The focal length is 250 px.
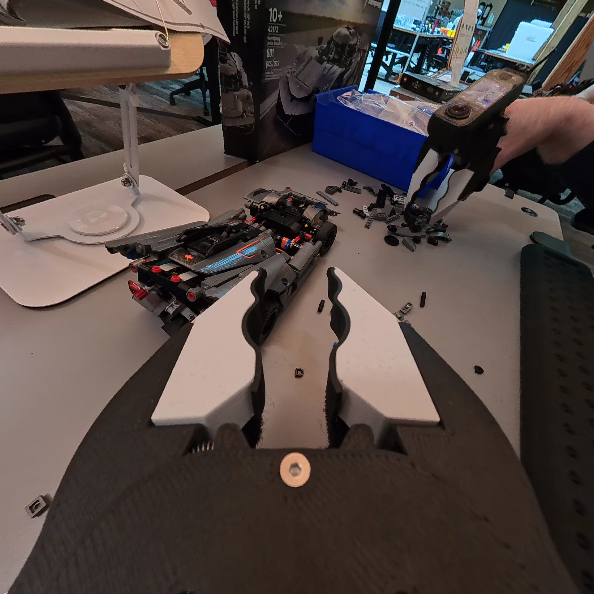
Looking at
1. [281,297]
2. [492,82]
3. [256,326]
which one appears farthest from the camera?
[492,82]

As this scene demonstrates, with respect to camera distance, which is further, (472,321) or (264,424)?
(472,321)

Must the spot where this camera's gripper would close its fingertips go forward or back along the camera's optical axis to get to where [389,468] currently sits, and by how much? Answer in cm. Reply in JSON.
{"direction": "back", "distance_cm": 10.3}

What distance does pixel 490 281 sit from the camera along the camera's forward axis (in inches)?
14.78

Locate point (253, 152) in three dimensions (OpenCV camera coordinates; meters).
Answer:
(-0.083, -0.277, 0.479)

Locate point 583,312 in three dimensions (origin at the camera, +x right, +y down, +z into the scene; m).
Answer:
(0.381, 0.020, 0.331)

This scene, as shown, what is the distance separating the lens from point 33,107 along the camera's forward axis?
0.82 m

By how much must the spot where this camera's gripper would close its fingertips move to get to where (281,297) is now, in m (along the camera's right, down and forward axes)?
(-0.015, 0.016, 0.095)

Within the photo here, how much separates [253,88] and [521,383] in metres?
0.55

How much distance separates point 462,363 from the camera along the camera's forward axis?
0.898 feet

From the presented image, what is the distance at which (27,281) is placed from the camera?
0.807 feet

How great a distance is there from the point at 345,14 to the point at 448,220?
1.384 ft

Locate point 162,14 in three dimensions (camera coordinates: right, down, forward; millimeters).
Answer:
(-121, -253, 223)

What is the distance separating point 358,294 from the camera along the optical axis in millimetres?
109

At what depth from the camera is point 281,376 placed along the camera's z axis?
231 mm

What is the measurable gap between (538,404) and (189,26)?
1.718 feet

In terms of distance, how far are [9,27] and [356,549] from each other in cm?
30.4

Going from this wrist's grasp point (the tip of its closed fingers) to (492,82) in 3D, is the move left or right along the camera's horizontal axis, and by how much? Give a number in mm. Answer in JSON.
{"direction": "right", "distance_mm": 213}

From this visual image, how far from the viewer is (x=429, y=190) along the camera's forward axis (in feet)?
1.77

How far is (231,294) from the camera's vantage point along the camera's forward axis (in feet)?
0.36

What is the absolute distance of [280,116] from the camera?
18.60 inches

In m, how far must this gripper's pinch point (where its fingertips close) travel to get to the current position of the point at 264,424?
0.13

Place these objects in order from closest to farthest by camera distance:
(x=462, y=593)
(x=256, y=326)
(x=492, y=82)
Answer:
(x=462, y=593) < (x=256, y=326) < (x=492, y=82)

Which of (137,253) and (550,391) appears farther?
(550,391)

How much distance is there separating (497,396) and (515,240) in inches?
14.09

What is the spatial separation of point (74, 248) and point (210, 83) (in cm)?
235.0
